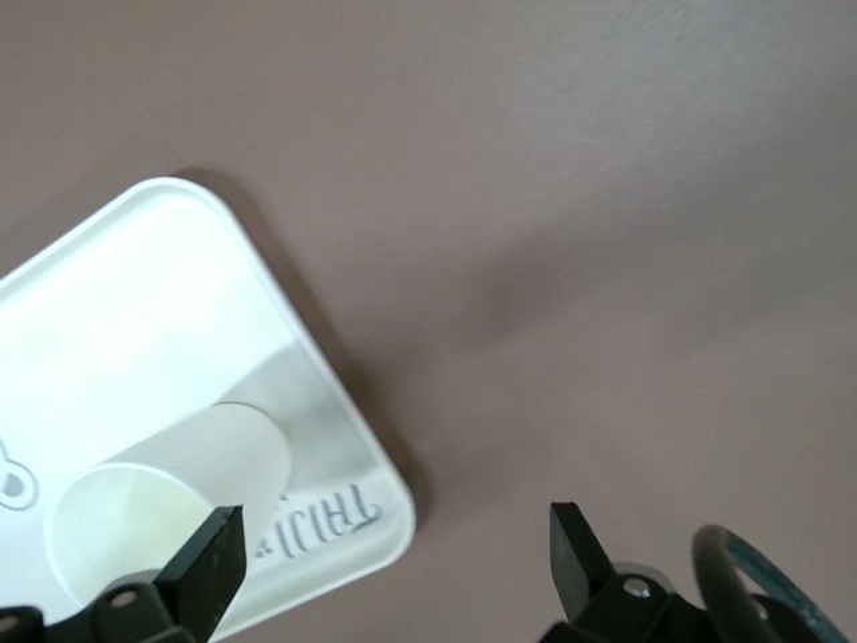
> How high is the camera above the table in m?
0.239
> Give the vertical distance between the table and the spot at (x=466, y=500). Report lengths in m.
0.000
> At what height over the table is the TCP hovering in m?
0.095
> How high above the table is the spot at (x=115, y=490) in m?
0.057
